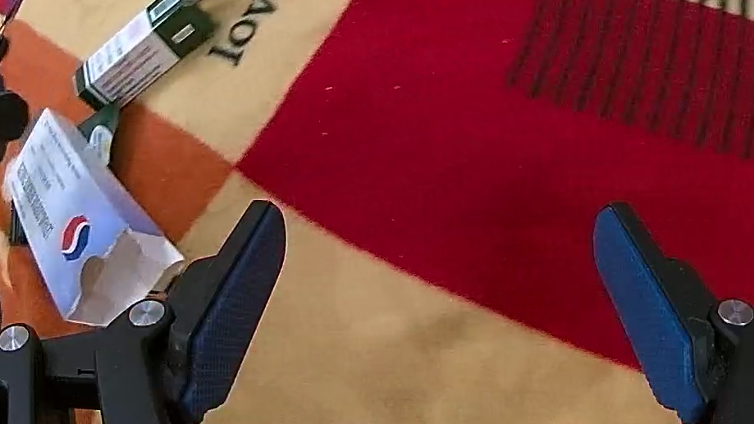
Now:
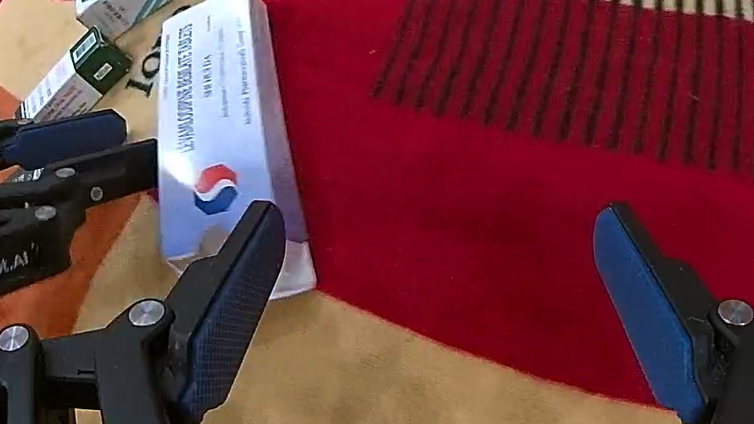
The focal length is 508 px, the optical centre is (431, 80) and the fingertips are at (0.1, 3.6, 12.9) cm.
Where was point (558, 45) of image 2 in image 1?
[691, 53]
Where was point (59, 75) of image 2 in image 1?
[132, 33]
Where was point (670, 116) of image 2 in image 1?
out of view
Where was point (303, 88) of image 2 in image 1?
[429, 71]
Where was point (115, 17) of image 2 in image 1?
out of view
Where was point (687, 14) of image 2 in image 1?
out of view
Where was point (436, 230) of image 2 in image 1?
[572, 228]
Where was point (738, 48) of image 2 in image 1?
out of view
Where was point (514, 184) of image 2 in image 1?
[650, 186]
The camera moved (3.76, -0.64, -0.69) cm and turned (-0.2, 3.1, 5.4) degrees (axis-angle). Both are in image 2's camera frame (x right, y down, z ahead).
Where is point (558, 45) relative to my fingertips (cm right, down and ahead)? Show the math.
Match in image 1: (691, 53)
Lens distortion: too large to triangulate
Depth by eye ≈ 17.5 cm
Right of the camera = (x − centre x) × depth / focal length = (558 − 431) × 17.5 / 508 = 4.4 cm
Down from the camera = (y − centre y) × depth / focal length = (45 − 80) × 17.5 / 508 = -1.2 cm
Offset = (right, down, depth) − fingertips = (4.4, -1.2, 17.5) − (0.1, 3.6, 12.9) = (4.3, -4.8, 4.6) cm
Would the fingertips close on that exact spot? no
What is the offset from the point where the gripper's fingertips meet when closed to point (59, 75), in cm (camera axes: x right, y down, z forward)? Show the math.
Match in image 1: (132, 33)
Lens distortion: too large to triangulate
Depth by eye ≈ 21.3 cm
Right of the camera ≈ -19.4 cm
Down from the camera ≈ -0.3 cm
Offset = (right, down, depth) − fingertips = (-19.4, -0.3, 21.3) − (0.1, 3.6, 12.9) = (-19.5, -3.9, 8.4) cm
Would the fingertips close on that exact spot? no
